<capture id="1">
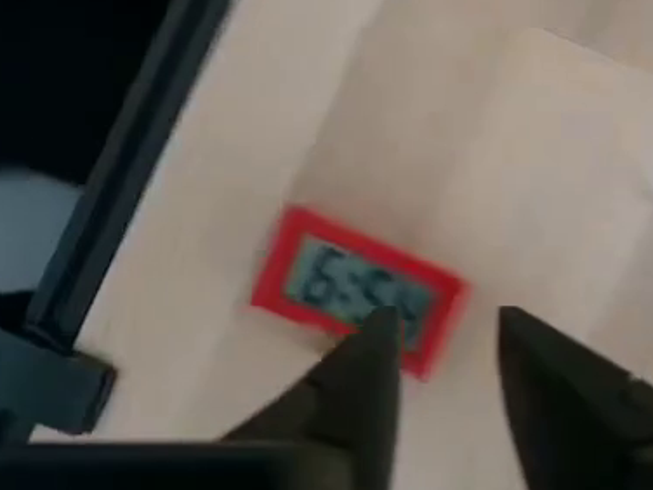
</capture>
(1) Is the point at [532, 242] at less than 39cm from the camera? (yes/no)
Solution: yes
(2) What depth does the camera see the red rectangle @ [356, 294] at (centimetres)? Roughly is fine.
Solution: 17cm from the camera.
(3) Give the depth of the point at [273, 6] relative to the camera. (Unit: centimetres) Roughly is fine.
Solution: I'd estimate 18cm.
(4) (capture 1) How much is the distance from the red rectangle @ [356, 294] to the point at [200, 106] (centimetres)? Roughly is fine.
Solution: Close to 8cm.
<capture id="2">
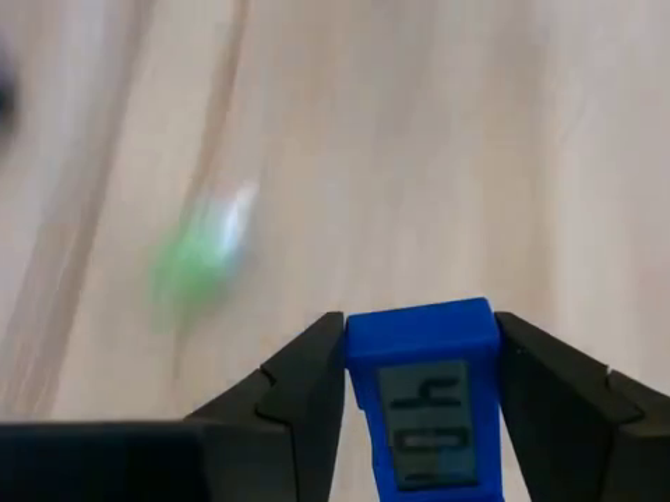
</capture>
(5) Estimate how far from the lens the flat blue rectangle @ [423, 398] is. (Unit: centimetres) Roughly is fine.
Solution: Close to 10cm.
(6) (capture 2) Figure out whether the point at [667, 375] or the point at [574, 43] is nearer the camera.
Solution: Going with the point at [667, 375].
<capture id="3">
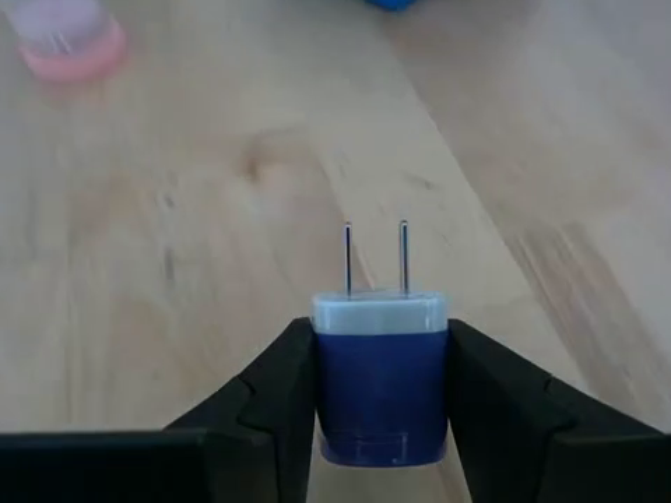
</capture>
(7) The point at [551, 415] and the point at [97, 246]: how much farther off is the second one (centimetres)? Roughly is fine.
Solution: Roughly 9cm farther from the camera.
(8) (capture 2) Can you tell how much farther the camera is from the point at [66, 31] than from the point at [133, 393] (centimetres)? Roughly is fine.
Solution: Estimated 3cm.
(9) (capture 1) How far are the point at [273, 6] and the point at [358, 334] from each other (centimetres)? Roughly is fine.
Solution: That's roughly 13cm.
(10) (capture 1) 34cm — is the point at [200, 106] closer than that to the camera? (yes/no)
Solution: yes
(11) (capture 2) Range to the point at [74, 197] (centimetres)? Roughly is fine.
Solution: Close to 22cm.
